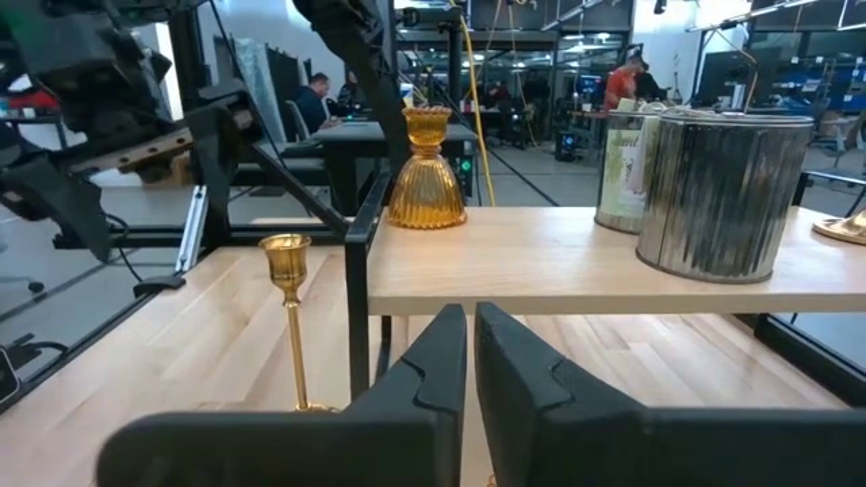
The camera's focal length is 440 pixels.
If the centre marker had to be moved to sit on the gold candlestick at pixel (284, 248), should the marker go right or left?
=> left
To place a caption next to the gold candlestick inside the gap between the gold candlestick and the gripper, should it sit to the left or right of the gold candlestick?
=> right
